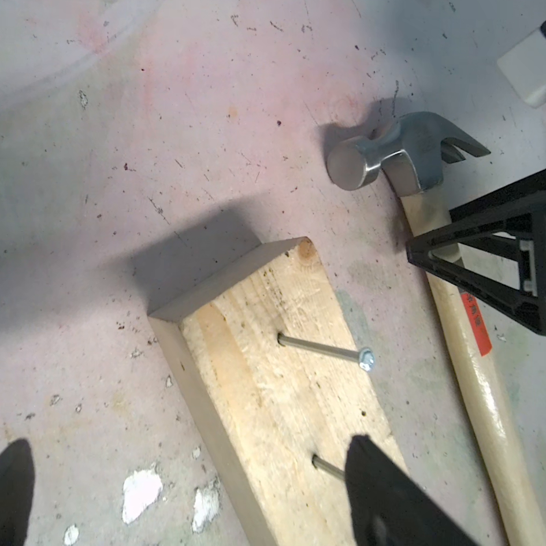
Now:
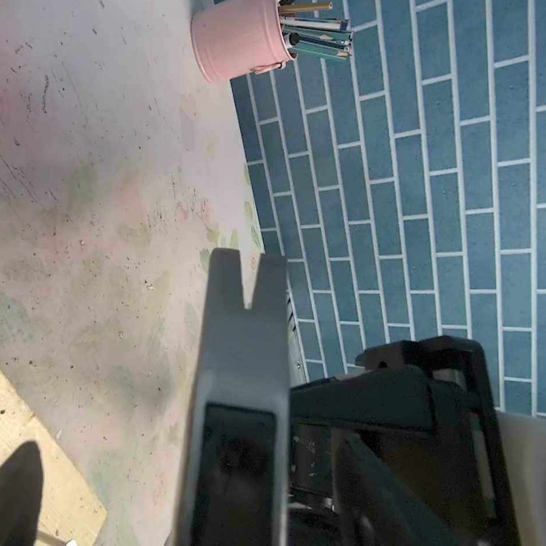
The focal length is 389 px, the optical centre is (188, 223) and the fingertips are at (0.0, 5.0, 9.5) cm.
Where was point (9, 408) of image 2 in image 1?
[370, 412]
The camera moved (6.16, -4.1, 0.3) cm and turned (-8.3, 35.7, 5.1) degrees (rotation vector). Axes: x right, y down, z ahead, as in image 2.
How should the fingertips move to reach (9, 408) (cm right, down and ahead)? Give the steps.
In image 1: (370, 412)
Lens distortion: small
With the camera's turn undone = (370, 412) rotated by (8.3, -35.7, -5.1) degrees = (124, 328)
Shift in x = 124 - 9 = 115 px
Pixels from centre = 124 - 188 = -64 px
Depth = (focal length * move right - pixels from centre * move ahead) / shift = (389 * 6.16 - (-64) * 0.3) / 115 = (2396.24 - (-19.2)) / 115 = 2415.44 / 115 = 21.0 cm
Right of the camera ~ -9.6 cm
Down from the camera ~ 9.3 cm
From the fingertips = (right, down, depth) - fingertips = (-9.6, 9.3, 21.0) - (0.0, 5.0, 9.5) = (-9.6, 4.3, 11.5) cm
Between the fingers? no
